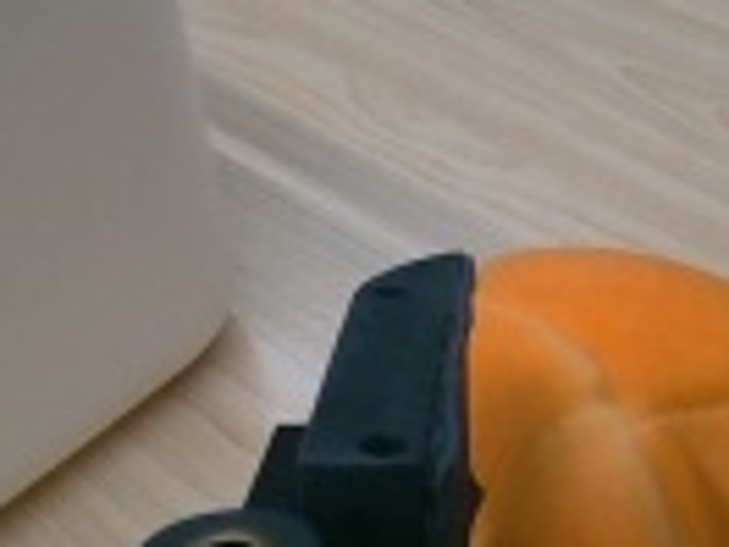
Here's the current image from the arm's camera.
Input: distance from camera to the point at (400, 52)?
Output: 425 millimeters
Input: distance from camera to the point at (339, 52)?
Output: 429 millimeters
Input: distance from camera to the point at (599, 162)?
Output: 369 millimeters
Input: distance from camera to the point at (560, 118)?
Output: 388 millimeters
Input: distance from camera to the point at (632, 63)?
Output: 405 millimeters
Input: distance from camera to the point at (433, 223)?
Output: 358 millimeters
